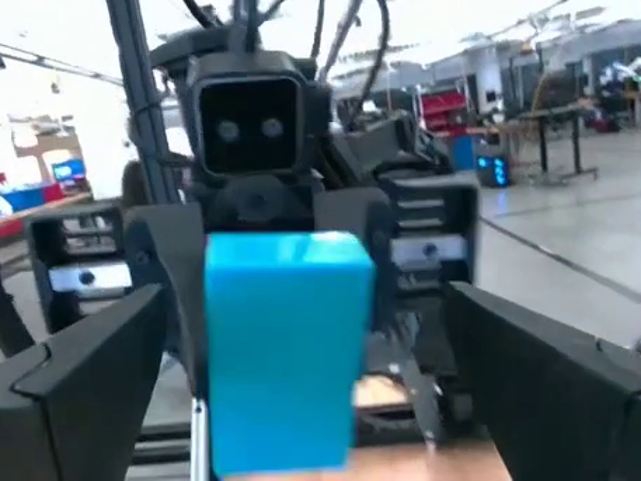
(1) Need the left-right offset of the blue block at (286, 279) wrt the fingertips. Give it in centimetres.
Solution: 0.7 cm left.
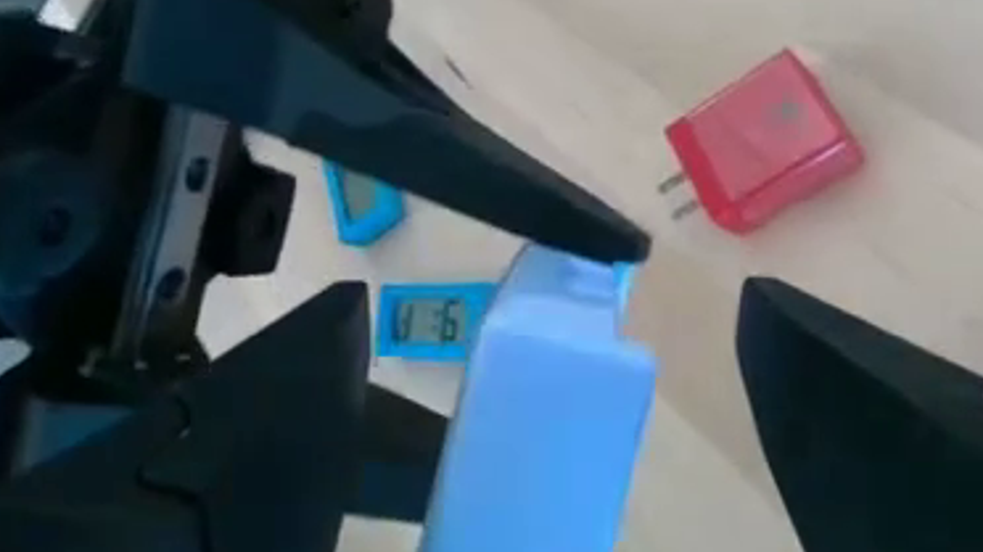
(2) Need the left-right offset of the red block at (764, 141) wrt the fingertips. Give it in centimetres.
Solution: 9.0 cm right.
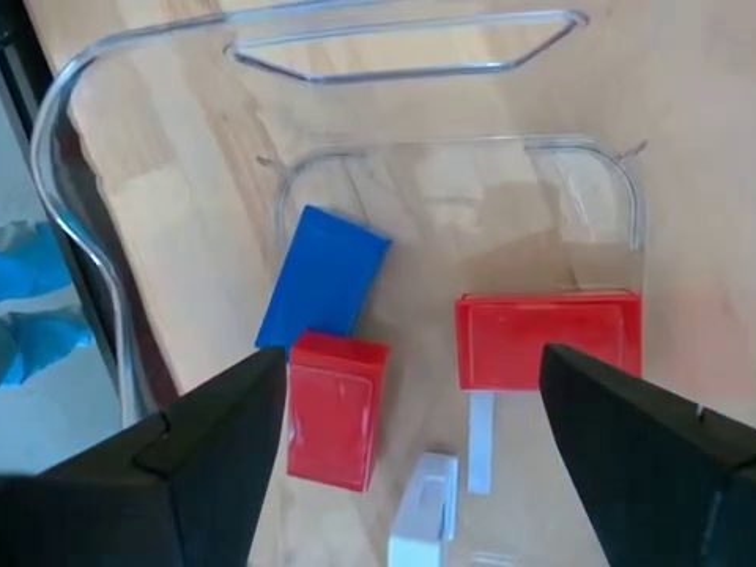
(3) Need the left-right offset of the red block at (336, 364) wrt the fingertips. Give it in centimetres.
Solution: 2.4 cm left.
